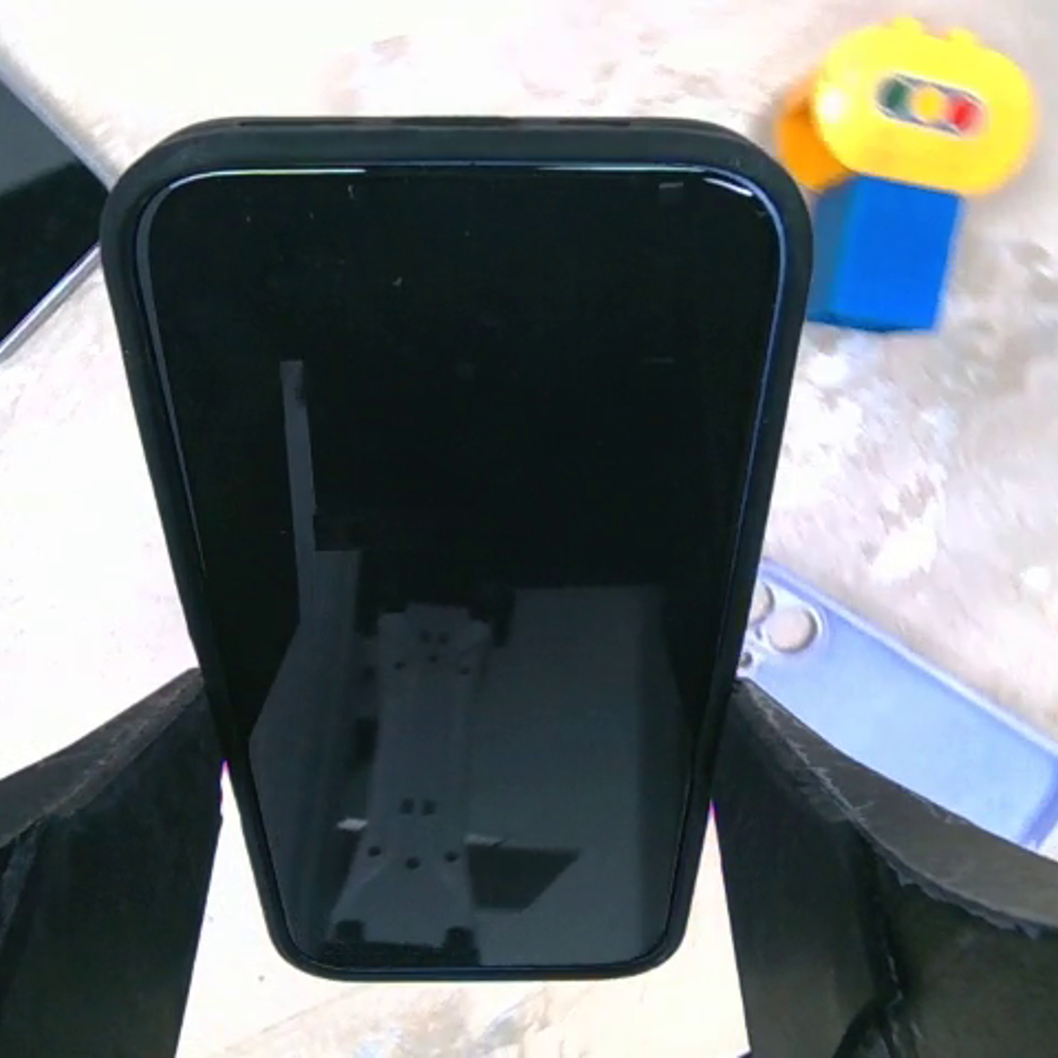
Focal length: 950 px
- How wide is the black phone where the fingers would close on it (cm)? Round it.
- 7 centimetres
